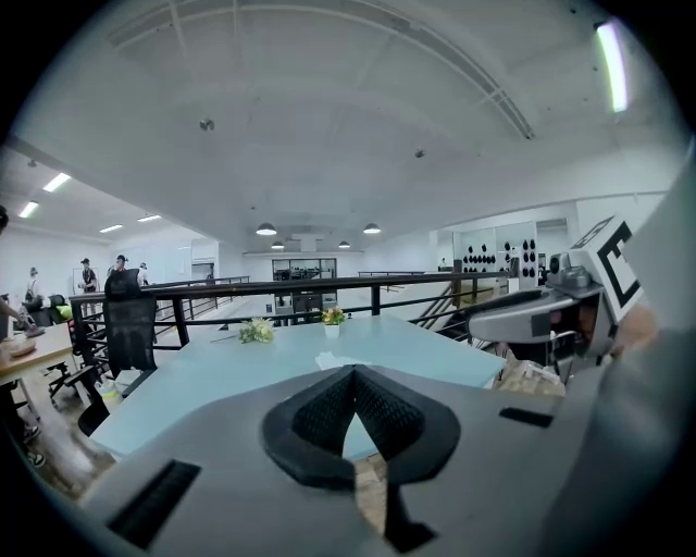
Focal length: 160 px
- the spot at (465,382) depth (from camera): 0.36 meters
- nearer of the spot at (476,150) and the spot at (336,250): the spot at (476,150)
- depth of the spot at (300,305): 7.46 meters
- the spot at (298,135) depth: 2.25 meters
